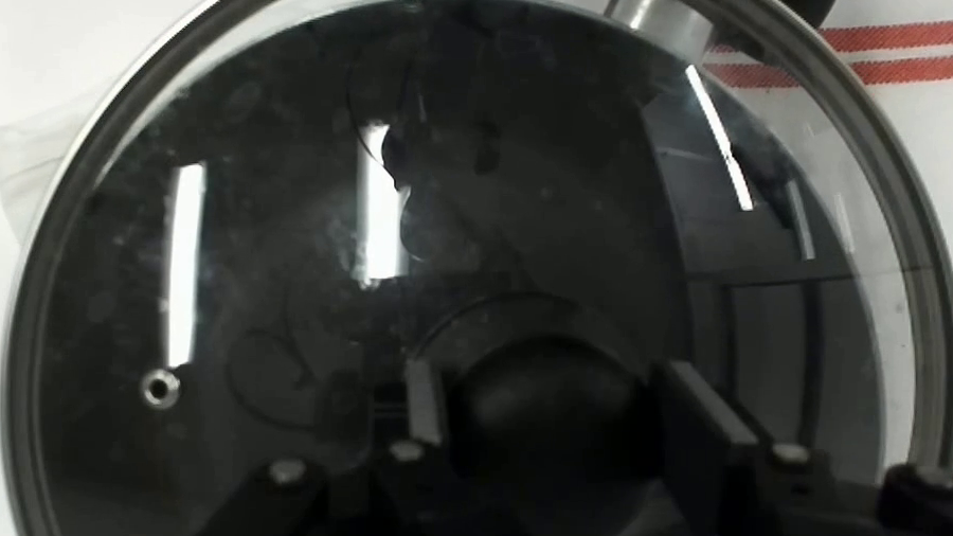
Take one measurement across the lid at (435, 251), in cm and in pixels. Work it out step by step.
Actual span ≈ 24.9 cm
Endpoints: (9, 333), (907, 162)
Span in pixels = √((907 − 9)² + (333 − 162)²) = 914 px
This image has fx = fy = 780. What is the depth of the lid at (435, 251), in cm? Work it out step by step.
Depth = focal length × actual span ÷ span in pixels = 780 × 24.9 ÷ 914 = 21.2 cm
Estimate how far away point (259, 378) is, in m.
0.214
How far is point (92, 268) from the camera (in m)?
0.213
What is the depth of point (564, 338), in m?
0.170
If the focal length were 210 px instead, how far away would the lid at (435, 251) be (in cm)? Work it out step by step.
Depth = focal length × actual span ÷ span in pixels = 210 × 24.9 ÷ 914 = 5.7 cm
